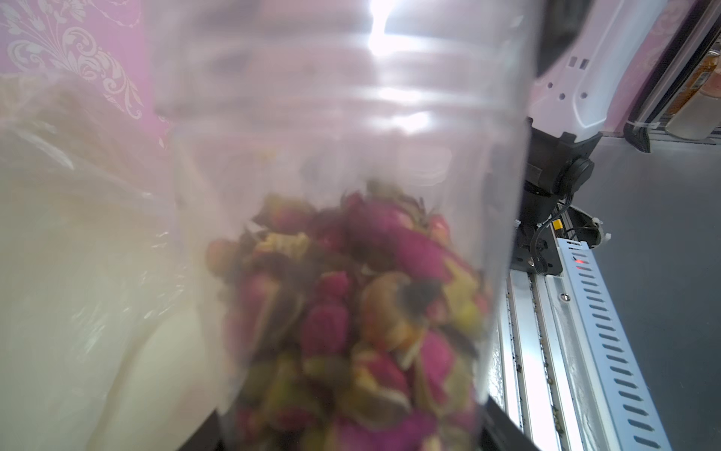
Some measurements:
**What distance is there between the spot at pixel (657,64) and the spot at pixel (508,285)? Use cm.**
around 55.4 cm

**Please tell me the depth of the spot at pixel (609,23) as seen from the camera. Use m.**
around 0.222 m

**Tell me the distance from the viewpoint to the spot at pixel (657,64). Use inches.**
around 19.4 in

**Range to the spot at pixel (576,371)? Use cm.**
around 26.7 cm

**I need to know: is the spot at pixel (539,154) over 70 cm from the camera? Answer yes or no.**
no

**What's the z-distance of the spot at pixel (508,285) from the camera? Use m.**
around 0.340 m

